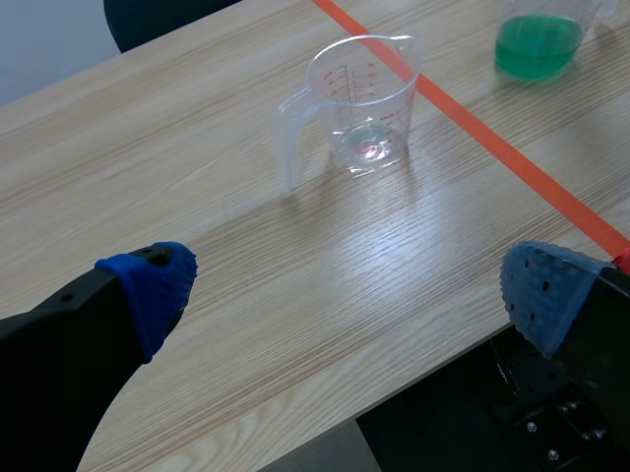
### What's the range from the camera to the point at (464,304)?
Somewhere near 28.1 centimeters.

